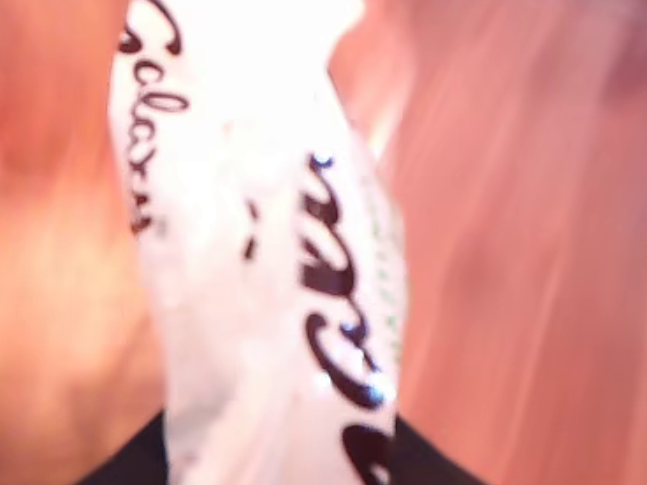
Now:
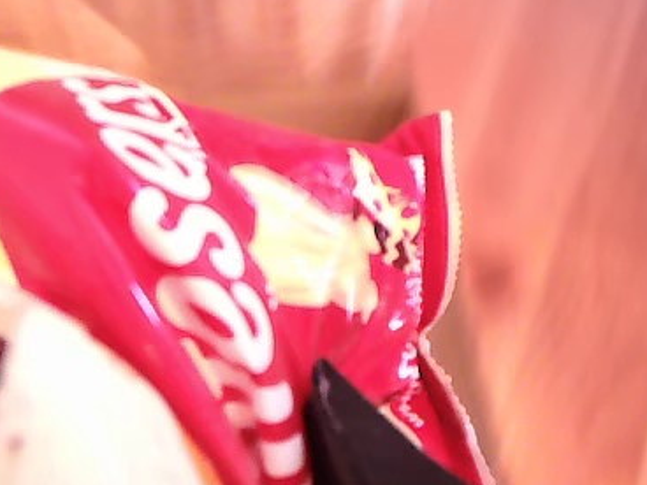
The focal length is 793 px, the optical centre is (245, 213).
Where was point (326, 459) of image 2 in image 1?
on the gripper
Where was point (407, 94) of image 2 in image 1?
hidden
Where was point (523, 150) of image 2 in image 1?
out of view
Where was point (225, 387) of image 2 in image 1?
moved
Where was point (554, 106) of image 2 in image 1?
[467, 447]
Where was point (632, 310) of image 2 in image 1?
out of view
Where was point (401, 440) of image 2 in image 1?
on the gripper
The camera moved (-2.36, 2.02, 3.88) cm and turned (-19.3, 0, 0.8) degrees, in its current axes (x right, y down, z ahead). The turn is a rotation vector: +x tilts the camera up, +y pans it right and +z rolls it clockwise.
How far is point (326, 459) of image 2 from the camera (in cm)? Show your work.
Match in image 1: it moves with the camera, so can't triangulate
Depth ≈ 10.2 cm
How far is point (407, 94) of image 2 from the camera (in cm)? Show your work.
Match in image 1: hidden, so can't triangulate
Depth ≈ 28.1 cm
